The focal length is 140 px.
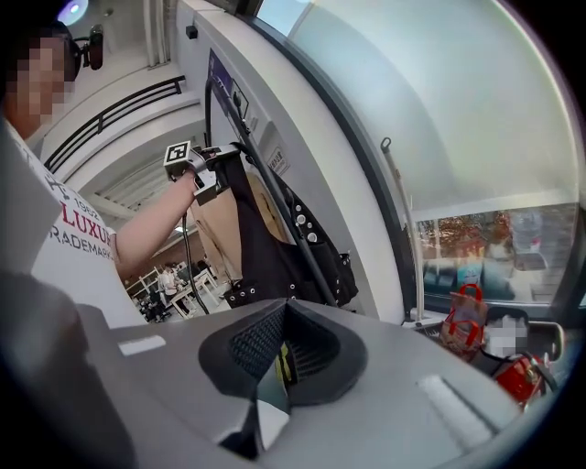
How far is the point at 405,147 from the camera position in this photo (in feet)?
1.422

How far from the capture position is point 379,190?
53.5 cm

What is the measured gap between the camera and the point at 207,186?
27.9 cm

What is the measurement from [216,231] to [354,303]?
0.905 m

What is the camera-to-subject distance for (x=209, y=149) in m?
0.290

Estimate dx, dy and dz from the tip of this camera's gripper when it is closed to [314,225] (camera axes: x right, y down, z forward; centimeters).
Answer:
(7.0, -6.9, 25.8)

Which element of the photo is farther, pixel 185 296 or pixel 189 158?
pixel 185 296

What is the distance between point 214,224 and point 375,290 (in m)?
0.931

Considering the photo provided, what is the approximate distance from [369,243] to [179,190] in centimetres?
64.7

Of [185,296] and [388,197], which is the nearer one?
[388,197]

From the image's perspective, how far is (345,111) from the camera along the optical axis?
1.573 feet

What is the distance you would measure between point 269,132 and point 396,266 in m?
0.910

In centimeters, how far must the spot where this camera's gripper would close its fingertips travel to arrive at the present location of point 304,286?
26.6

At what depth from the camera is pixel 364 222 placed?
51.3cm

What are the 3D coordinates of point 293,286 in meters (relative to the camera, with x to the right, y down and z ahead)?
(0.007, 0.147, 0.358)

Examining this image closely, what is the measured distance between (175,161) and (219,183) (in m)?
0.121

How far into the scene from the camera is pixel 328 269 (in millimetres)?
365

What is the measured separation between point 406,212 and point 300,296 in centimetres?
40.1

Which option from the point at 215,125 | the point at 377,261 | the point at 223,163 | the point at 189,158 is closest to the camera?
the point at 189,158

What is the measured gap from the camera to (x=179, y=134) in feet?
3.829

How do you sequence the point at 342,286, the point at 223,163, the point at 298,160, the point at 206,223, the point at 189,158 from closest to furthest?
the point at 189,158 → the point at 223,163 → the point at 342,286 → the point at 298,160 → the point at 206,223

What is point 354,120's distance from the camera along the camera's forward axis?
1.642 feet

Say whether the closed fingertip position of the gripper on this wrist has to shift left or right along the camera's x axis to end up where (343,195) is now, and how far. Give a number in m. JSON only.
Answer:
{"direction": "right", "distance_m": 0.196}

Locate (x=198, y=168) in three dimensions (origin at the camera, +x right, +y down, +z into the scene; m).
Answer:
(-0.211, -0.145, 0.266)

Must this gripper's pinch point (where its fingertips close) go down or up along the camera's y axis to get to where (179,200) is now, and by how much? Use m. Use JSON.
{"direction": "up", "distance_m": 0.125}

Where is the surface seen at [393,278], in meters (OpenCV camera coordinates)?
(0.539, 0.244, 0.614)

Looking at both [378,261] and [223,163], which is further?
[378,261]
